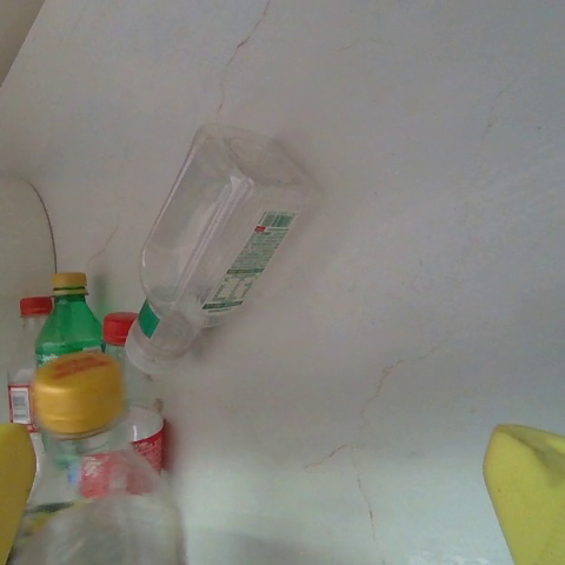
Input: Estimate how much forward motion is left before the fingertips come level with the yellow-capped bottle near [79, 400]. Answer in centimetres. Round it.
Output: approx. 5 centimetres
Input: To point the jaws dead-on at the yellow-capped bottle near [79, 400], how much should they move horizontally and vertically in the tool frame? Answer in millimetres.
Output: 60 millimetres to the left and 32 millimetres down
